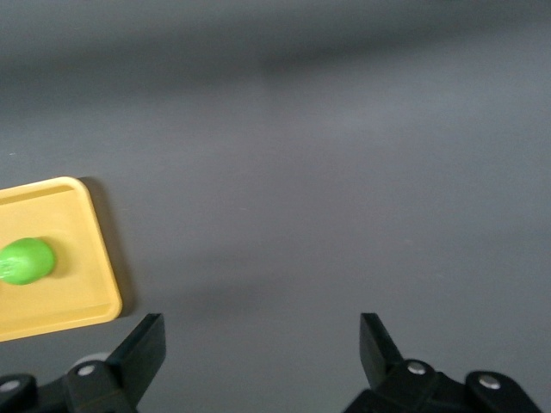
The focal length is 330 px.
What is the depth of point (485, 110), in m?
0.536
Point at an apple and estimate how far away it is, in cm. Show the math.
Position in the image: (27, 261)
Edge pixels: (27, 237), (27, 283)
Apparent size = 283 - 237 = 46 px
Physical size ≈ 7.9 cm
Depth = focal length · physical size / apparent size = 330 · 7.9 / 46 = 56.7 cm
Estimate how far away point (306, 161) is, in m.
0.561
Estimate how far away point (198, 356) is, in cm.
63.3
